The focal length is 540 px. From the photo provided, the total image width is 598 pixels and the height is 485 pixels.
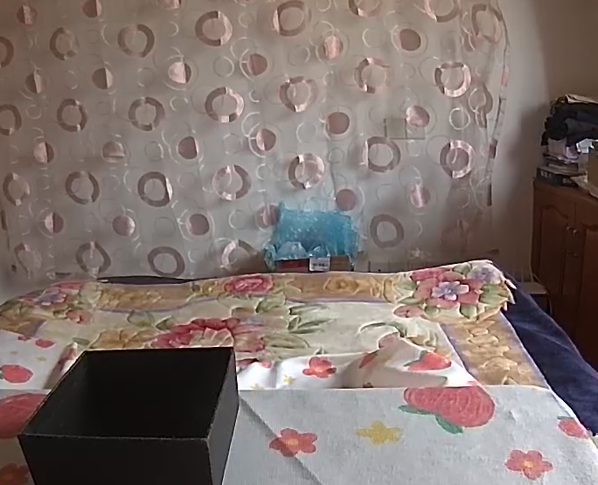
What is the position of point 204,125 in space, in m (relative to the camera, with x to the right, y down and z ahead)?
(-0.363, -0.479, 2.124)

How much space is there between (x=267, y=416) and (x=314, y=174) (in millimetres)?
1849

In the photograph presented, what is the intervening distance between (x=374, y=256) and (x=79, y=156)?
1.293 m

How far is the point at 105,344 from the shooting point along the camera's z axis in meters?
1.206

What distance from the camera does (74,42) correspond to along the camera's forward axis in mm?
2017

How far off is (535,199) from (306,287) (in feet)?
4.203

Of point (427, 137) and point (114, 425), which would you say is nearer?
point (114, 425)

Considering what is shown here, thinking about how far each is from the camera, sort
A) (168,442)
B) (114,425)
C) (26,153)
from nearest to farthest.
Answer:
(168,442), (114,425), (26,153)

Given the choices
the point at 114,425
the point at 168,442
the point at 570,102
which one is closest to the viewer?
the point at 168,442

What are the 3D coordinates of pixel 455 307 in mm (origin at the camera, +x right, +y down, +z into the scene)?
(406, 150, 1340)

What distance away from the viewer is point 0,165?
2114 mm

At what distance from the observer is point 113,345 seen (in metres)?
1.208

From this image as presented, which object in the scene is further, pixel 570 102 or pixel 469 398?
pixel 570 102

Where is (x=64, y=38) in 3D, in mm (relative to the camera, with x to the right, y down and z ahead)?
(-921, -906, 2009)

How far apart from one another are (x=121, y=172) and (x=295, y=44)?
0.885 metres

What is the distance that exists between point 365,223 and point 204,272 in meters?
0.705

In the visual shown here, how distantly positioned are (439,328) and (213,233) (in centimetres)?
122.2

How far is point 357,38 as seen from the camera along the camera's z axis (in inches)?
80.73

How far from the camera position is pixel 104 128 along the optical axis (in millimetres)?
2105

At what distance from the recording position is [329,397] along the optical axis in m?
0.437

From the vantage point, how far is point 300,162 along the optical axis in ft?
7.201

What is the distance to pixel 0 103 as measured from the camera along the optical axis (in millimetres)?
2052

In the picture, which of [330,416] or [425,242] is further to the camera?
[425,242]
